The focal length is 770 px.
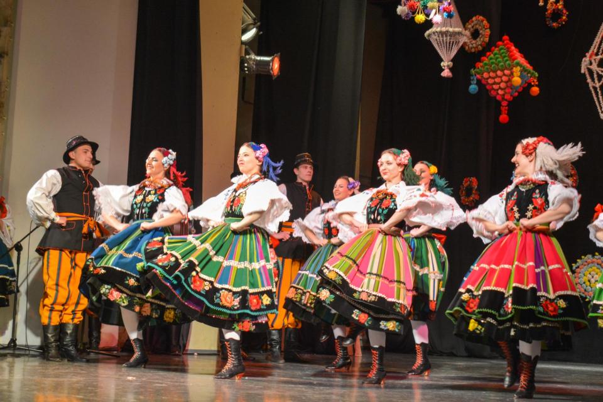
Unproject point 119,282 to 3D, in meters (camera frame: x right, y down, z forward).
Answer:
(-1.12, 0.50, 4.72)

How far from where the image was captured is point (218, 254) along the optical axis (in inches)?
173

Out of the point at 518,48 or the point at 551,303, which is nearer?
the point at 551,303

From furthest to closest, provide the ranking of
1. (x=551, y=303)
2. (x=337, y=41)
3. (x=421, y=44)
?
(x=421, y=44) > (x=337, y=41) > (x=551, y=303)

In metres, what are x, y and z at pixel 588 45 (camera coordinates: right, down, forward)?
(2.69, -1.45, 7.20)

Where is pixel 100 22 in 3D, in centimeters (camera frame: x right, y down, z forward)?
(-162, -144, 621)

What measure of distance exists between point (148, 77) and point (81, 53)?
0.56m

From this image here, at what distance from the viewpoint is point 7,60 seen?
19.5 ft

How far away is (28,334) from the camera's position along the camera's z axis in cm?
590

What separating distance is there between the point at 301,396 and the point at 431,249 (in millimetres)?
1905

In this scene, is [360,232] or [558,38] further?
[558,38]

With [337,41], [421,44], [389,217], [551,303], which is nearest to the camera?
[551,303]

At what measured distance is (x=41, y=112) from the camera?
19.8 feet

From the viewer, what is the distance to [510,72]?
23.2ft

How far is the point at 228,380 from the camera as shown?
14.0 feet

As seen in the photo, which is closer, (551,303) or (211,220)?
(551,303)

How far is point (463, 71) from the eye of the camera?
7.73 meters

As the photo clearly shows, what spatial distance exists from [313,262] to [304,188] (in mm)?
1002

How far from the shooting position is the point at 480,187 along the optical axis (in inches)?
295

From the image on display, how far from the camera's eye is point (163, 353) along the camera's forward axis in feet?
20.2

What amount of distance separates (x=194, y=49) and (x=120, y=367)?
2801 mm

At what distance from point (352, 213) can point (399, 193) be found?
0.42 m

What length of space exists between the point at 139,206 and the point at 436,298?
2076 mm
